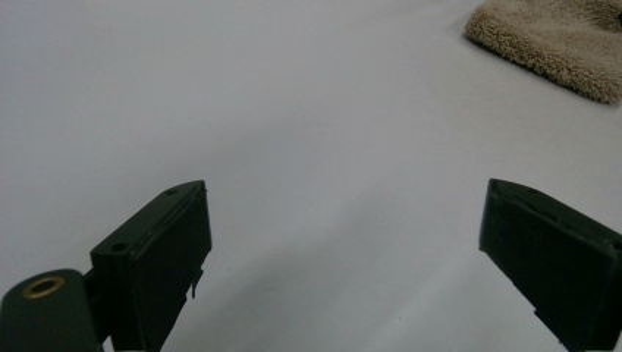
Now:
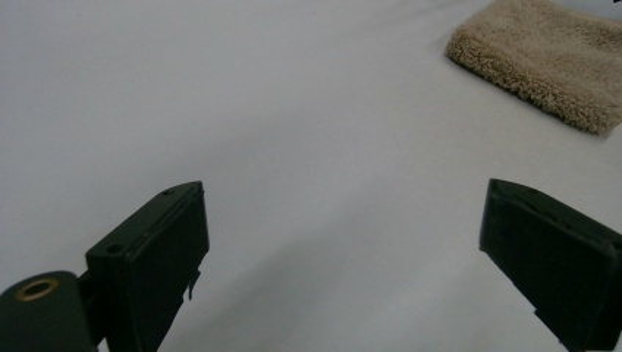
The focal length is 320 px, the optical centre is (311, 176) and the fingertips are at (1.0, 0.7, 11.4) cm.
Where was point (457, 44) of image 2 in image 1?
[476, 23]
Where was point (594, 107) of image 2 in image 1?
[606, 79]
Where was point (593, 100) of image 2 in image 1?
[605, 72]
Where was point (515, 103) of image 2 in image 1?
[531, 78]
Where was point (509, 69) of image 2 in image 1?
[527, 46]
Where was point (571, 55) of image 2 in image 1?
[581, 32]
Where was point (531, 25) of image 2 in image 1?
[543, 7]
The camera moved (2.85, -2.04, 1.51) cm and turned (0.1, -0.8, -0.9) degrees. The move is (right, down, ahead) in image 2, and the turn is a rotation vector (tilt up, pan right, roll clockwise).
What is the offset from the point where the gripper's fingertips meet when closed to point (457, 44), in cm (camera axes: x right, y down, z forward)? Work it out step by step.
Match in image 1: (476, 23)
Lens distortion: small
With the camera's turn undone = (476, 23) rotated by (-0.1, 0.8, 0.9) degrees = (484, 25)
Disparity in x = 484 - 457 = 27 px
Pixels from centre = 484 - 311 = 173 px
Depth = (focal length * move right - pixels from centre * move ahead) / disparity = (320 * 2.85 - 173 * 1.51) / 27 = (912 - 261.23) / 27 = 650.77 / 27 = 24.1 cm
Right of the camera = (x - centre x) * depth / focal length = (457 - 311) * 24.1 / 320 = 11.0 cm
Down from the camera = (y - centre y) * depth / focal length = (44 - 176) * 24.1 / 320 = -9.9 cm
Offset = (right, down, depth) - fingertips = (11.0, -9.9, 24.1) - (1.0, 0.7, 11.4) = (10.0, -10.6, 12.7) cm
Would the fingertips close on that exact spot? no
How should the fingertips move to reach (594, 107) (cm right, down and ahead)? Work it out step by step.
Match in image 1: (606, 79)
Lens distortion: small
With the camera's turn undone = (606, 79) rotated by (-0.1, 0.8, 0.9) degrees = (616, 83)
Disparity in y = 83 - 107 = -24 px
Pixels from centre = 83 - 176 = -93 px
Depth = (focal length * move down - pixels from centre * move ahead) / disparity = (320 * (-2.04) - (-93) * 1.51) / (-24) = (-652.8 - (-140.43)) / (-24) = -512.37 / (-24) = 21.3 cm
Right of the camera: about 19.1 cm
Down from the camera: about -4.6 cm
Offset = (right, down, depth) - fingertips = (19.1, -4.6, 21.3) - (1.0, 0.7, 11.4) = (18.1, -5.3, 9.9) cm
Would the fingertips close on that exact spot? no
